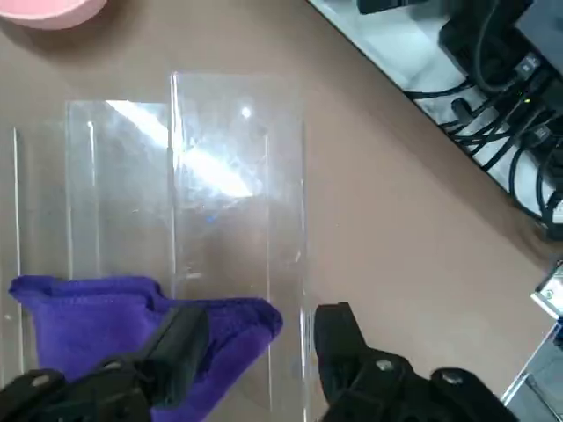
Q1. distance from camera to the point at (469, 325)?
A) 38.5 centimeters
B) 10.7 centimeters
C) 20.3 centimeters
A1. A

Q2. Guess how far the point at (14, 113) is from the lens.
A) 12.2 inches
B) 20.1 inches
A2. A

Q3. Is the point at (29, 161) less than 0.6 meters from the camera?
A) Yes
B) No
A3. A

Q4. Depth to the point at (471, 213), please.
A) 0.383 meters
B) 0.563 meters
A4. A

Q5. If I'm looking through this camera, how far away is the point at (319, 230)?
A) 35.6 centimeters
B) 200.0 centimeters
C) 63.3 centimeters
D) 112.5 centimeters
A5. A

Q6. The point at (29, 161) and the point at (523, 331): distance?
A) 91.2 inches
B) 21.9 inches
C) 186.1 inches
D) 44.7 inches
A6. B

